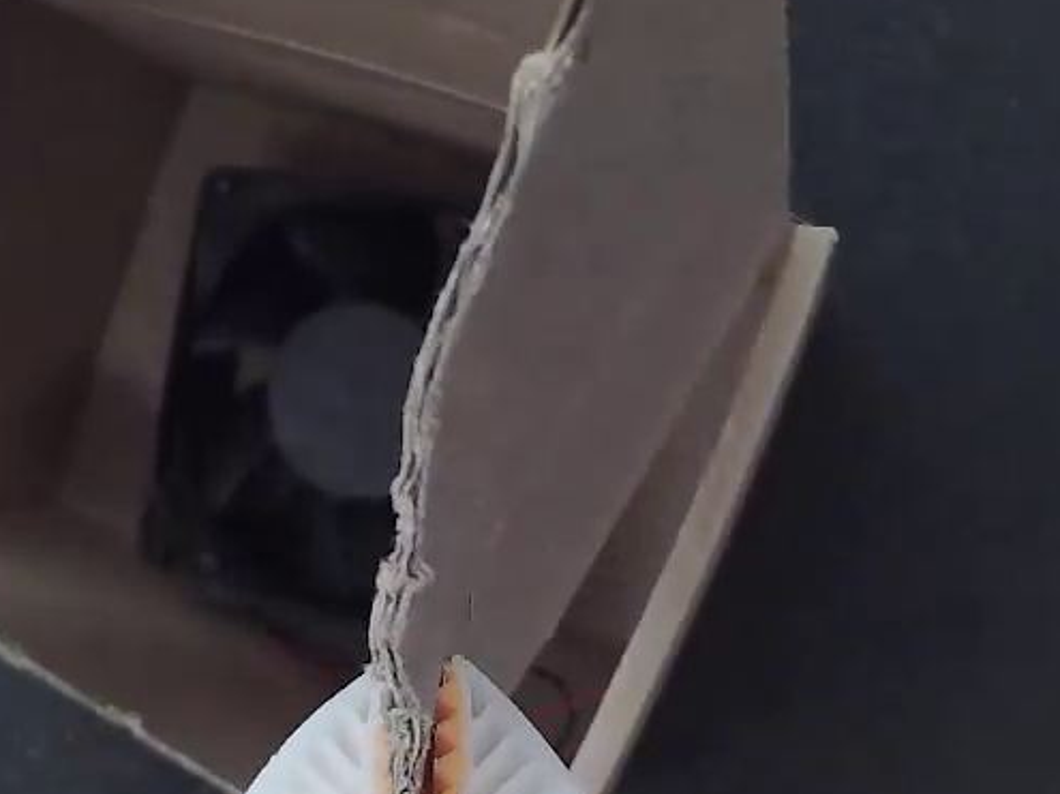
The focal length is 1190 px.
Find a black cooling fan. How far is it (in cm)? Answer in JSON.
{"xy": [313, 279], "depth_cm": 26.0}
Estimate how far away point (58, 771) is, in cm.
31.8
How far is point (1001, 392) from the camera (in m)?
0.23
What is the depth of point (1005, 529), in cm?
23.5
